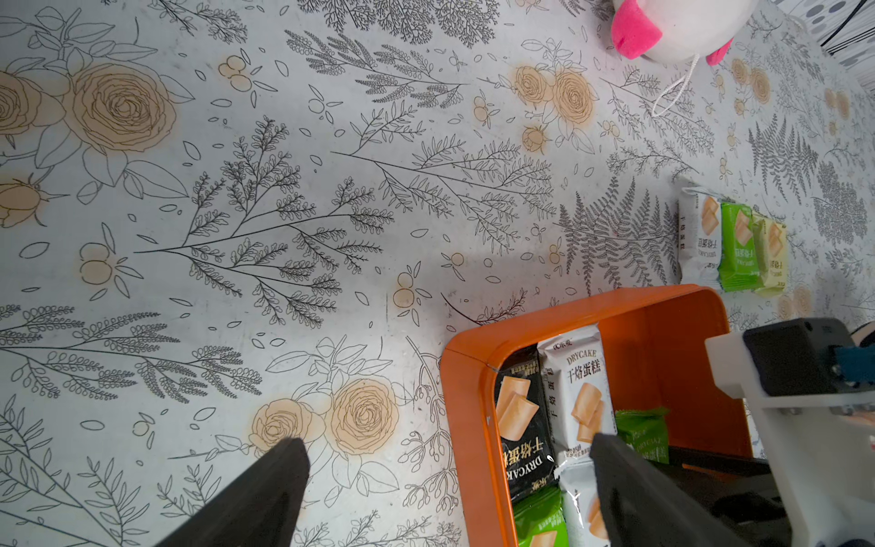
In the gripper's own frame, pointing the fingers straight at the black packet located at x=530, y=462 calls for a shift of 4.8 centimeters right and 7.5 centimeters down.
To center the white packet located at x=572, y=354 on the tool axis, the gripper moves 7.8 centimeters right and 3.6 centimeters down.
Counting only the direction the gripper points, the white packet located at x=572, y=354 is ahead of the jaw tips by 8.3 centimeters.
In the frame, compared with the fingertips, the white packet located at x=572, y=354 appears higher.
